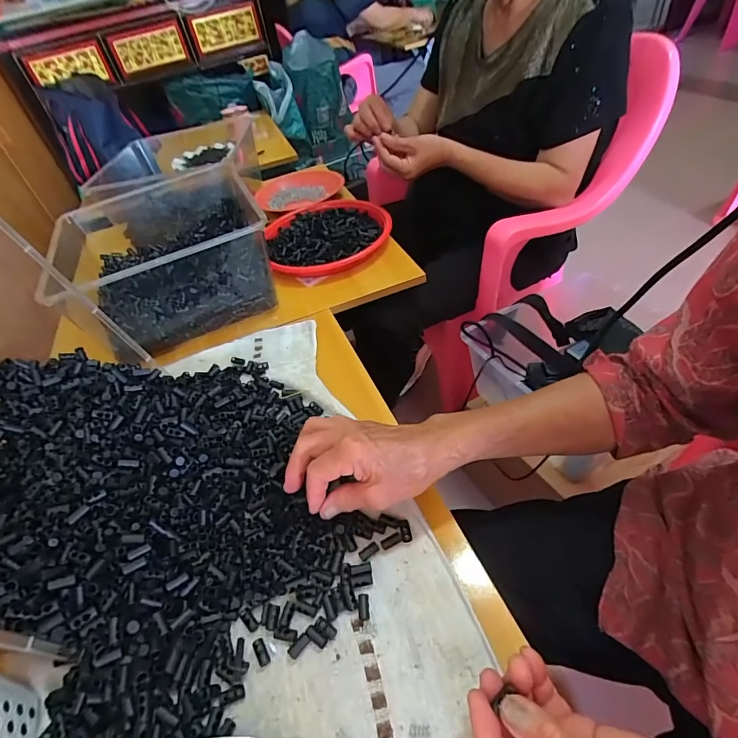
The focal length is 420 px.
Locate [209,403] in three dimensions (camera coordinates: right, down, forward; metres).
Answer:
(-0.186, 0.040, 0.485)

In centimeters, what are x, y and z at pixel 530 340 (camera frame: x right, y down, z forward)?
(28.9, -5.1, 77.0)

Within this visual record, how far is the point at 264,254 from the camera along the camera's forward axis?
611 mm

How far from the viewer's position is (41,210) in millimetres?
1218

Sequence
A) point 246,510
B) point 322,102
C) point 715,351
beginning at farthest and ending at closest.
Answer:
point 322,102
point 246,510
point 715,351

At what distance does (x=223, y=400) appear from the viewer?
0.492 metres

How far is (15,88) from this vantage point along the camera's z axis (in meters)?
1.387

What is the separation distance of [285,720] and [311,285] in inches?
22.06

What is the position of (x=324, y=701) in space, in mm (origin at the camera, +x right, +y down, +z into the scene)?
(-33, 244, 306)

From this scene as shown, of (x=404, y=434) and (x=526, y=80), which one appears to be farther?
(x=526, y=80)

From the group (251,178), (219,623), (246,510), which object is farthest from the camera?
(251,178)

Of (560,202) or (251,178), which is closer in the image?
(560,202)

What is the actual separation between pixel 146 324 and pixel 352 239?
0.358m

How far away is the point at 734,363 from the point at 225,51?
206.2cm

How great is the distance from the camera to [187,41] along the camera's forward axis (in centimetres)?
157.1

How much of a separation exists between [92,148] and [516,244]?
98.0 cm

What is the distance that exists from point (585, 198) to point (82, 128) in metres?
1.079

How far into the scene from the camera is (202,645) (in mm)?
329

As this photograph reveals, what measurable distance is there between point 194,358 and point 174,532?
0.275m

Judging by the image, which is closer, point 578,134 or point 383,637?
point 383,637

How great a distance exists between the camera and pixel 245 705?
12.15 inches

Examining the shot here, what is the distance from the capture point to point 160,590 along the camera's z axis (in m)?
0.343

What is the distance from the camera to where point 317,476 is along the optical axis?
0.360 metres
